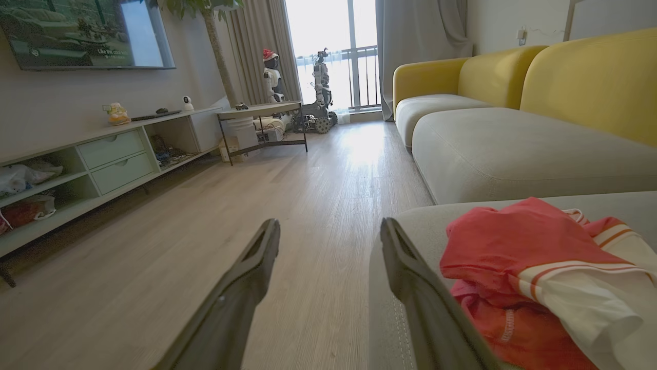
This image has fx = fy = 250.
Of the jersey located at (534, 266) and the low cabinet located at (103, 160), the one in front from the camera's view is the jersey.
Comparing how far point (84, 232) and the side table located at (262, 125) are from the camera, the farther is the side table located at (262, 125).
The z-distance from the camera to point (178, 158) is 2.08 m.
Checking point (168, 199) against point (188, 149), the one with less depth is point (168, 199).
